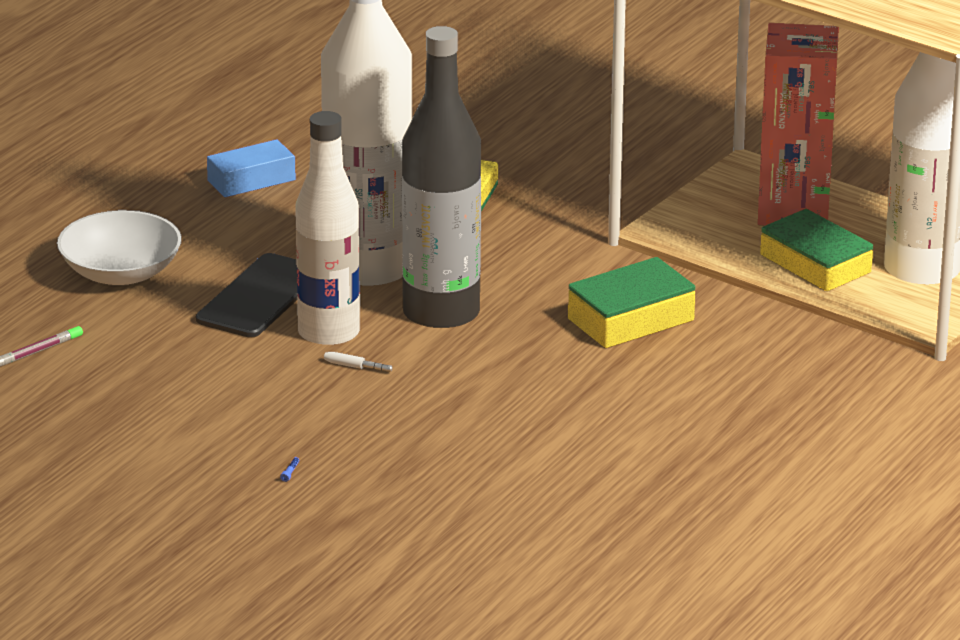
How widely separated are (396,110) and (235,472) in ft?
1.403

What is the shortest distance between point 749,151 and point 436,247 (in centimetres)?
48.5

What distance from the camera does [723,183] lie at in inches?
164.16

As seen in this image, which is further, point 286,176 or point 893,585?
point 286,176

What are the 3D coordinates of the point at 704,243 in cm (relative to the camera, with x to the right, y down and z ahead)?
(22.6, -7.7, 406.1)

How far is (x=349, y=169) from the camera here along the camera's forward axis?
3.940 metres

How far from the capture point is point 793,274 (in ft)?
13.149

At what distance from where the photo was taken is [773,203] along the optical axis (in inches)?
160.57

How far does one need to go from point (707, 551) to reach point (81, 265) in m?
0.745

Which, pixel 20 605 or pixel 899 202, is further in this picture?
pixel 899 202

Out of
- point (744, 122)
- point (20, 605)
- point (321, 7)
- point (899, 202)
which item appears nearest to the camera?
point (20, 605)

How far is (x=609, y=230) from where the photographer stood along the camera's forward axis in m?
4.068

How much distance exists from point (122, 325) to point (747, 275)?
0.620m

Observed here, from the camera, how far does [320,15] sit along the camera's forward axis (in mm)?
4523

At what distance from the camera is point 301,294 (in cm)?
389.1

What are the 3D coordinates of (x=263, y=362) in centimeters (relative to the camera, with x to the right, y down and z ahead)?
(-20.8, 4.1, 387.4)

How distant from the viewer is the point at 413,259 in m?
3.906

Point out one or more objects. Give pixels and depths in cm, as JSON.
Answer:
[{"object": "bottle", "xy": [327, 240], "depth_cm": 384.5}]
